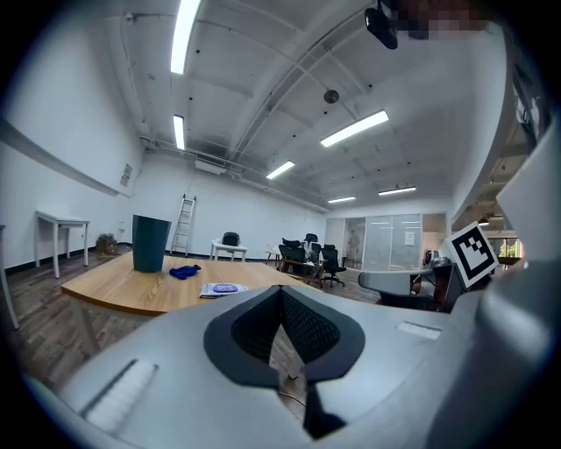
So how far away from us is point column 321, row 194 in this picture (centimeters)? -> 634 cm.
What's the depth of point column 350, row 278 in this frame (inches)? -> 148 in.
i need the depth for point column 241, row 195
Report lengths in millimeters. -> 4560 mm.
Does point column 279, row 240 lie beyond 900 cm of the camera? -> No.
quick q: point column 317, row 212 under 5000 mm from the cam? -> No.
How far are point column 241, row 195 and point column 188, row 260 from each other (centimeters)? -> 389 cm.
